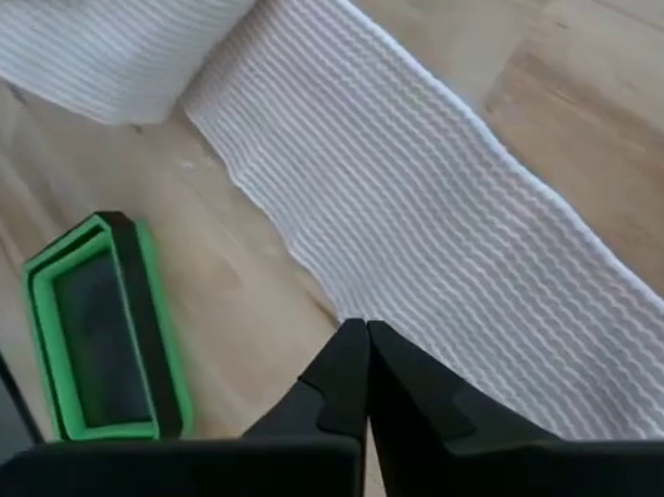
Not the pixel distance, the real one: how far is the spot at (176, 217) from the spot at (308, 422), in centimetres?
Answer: 17.0
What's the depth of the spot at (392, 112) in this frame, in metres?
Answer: 0.147
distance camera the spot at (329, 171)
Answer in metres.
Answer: 0.163
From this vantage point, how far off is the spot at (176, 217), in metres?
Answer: 0.214
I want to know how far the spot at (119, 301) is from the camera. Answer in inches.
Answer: 9.3
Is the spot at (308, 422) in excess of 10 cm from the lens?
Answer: no
